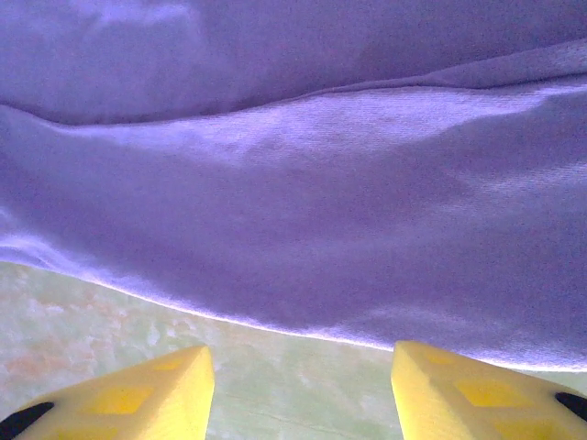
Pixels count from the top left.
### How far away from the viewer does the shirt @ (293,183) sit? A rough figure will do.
14 cm

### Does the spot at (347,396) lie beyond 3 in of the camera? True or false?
true

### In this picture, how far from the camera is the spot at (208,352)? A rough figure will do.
9 cm

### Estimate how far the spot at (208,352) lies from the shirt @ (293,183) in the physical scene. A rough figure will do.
8 cm

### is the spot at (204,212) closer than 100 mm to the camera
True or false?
false

